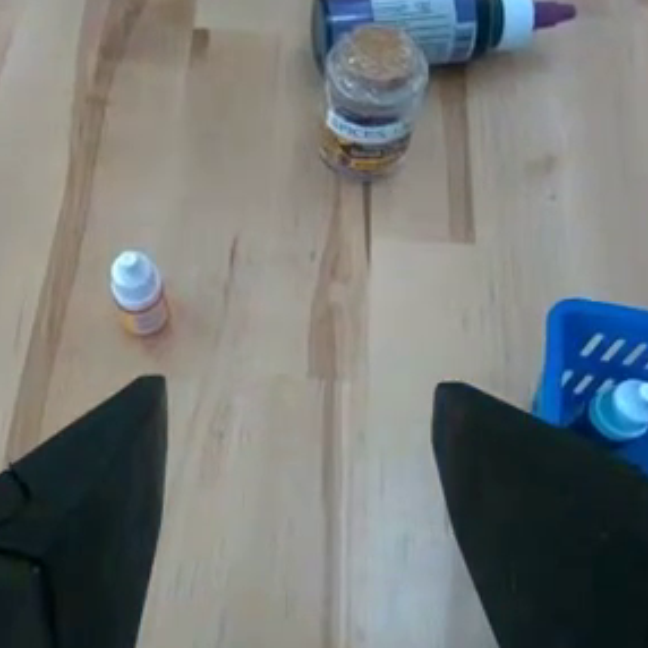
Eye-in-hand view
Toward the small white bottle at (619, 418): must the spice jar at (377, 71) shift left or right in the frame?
right

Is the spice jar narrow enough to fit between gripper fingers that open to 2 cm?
No.

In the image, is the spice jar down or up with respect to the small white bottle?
up

